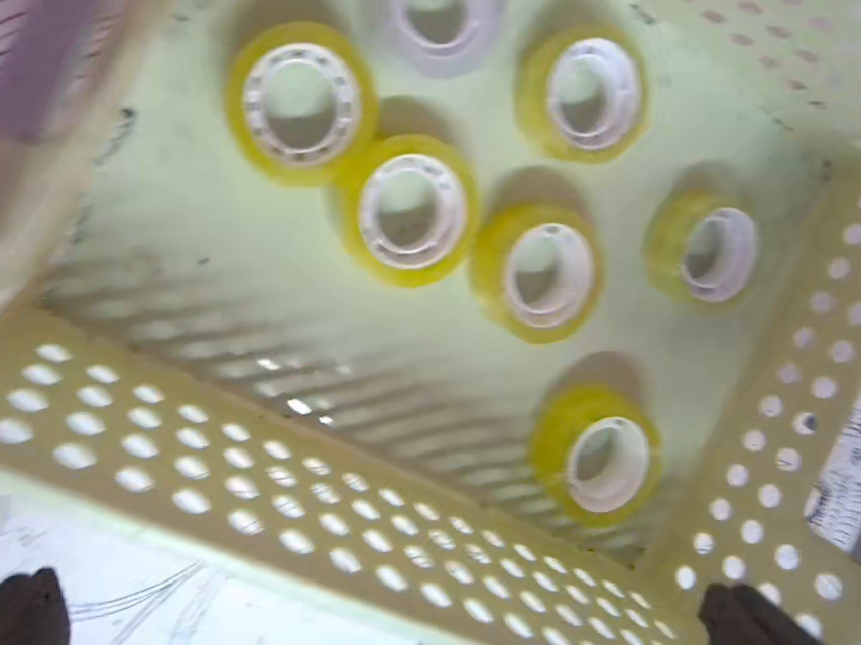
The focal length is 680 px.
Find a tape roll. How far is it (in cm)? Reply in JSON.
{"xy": [303, 105], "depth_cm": 22.7}
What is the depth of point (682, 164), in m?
0.271
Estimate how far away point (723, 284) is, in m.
0.273
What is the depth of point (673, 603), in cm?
27.9
